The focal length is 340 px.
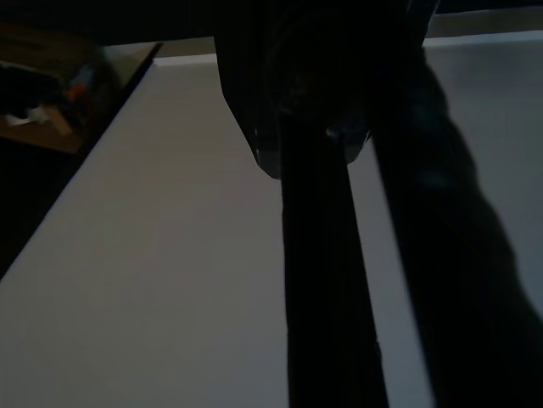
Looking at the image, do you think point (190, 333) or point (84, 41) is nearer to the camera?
point (190, 333)

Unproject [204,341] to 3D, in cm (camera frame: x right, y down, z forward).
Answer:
(-7.7, 14.7, 37.7)

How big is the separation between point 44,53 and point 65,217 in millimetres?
497

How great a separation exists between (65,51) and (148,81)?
9.87 inches

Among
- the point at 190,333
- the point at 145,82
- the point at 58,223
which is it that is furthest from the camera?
the point at 145,82

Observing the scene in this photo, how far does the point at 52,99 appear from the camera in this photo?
84.8 cm

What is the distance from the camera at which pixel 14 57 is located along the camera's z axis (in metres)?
0.763

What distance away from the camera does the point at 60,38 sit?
80.5 centimetres

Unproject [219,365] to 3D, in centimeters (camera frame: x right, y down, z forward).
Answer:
(-5.8, 16.7, 36.0)

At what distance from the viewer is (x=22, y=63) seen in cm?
75.7

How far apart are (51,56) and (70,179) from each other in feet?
1.326

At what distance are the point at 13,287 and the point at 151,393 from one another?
10.49 inches

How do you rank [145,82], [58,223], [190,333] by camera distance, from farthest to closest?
[145,82] > [58,223] > [190,333]

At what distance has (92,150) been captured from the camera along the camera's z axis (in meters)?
0.614

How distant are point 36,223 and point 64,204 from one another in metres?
0.047

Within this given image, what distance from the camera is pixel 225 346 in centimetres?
37.0

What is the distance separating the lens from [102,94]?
873 mm

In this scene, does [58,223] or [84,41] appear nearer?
[58,223]

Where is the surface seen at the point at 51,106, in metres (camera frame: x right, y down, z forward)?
(-0.574, -0.266, 0.862)

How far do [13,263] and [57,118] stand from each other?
1.781 ft

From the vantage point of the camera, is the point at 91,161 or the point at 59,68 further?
the point at 59,68

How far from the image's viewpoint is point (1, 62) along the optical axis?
2.478 feet

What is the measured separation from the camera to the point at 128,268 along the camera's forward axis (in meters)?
0.448
